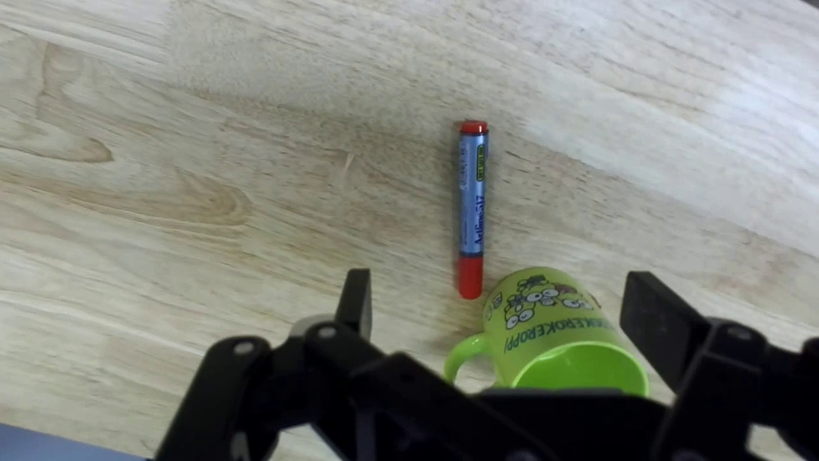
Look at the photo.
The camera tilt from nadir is 22 degrees.
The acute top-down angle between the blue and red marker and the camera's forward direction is 2 degrees.
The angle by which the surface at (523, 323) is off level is 89 degrees.
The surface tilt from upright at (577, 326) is 1 degree.
